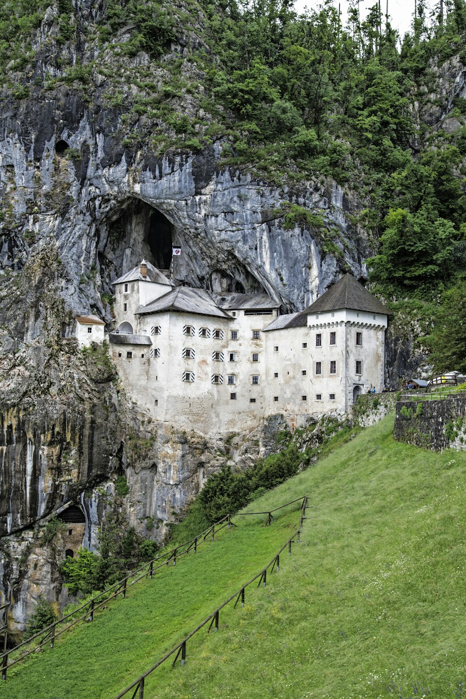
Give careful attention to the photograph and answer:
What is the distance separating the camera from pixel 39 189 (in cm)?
6406

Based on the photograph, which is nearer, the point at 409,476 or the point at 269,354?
the point at 409,476

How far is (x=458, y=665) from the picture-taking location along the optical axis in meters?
15.3

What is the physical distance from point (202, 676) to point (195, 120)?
178 ft

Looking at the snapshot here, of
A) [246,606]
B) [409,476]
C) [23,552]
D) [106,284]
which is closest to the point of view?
[246,606]

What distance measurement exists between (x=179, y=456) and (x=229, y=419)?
5430 mm

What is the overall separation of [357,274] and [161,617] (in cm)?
3885

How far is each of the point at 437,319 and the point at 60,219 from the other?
34.7m

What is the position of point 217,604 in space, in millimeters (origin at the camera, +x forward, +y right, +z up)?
(25312, -559, -9410)

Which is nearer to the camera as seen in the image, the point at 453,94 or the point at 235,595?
the point at 235,595

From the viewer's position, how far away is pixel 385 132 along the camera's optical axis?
69.1m

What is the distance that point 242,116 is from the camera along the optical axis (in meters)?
65.5

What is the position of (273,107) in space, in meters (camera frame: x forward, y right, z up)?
(63.97, 3.76, 22.57)

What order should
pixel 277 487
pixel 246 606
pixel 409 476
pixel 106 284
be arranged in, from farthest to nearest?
pixel 106 284, pixel 277 487, pixel 409 476, pixel 246 606

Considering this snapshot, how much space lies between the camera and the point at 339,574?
21938 millimetres

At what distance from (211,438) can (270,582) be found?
1354 inches

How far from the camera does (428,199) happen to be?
59781 mm

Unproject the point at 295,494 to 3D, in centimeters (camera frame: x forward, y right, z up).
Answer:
(3841, 351, -810)

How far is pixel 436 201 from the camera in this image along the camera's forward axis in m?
59.9

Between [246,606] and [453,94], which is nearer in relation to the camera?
[246,606]

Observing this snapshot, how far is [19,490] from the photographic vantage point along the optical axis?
2183 inches

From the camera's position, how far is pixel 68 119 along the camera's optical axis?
6444cm

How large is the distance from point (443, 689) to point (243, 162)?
53.6 meters
